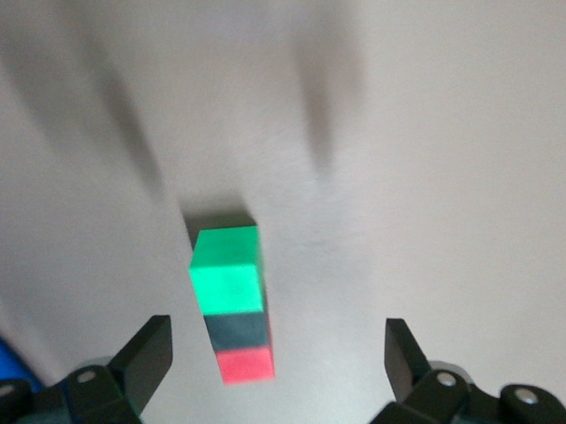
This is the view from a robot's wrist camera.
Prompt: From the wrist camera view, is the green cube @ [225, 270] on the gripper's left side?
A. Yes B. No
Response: A

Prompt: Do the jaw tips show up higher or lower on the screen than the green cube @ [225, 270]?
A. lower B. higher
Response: A

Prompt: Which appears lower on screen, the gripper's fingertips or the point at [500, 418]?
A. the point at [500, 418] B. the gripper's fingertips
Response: A

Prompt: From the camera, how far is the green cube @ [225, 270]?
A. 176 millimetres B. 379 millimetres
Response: A

